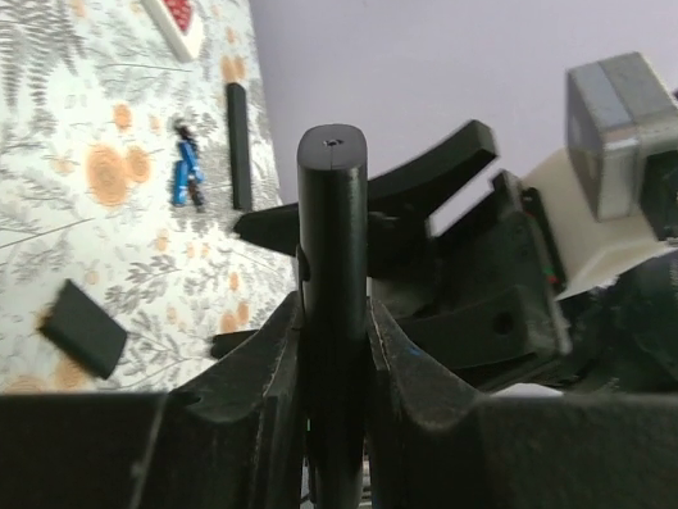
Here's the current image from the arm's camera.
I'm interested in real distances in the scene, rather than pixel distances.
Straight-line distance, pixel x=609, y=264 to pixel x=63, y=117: 33.2 cm.
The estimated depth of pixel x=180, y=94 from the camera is 48.1 cm.
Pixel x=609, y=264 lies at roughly 17.6 cm from the camera.
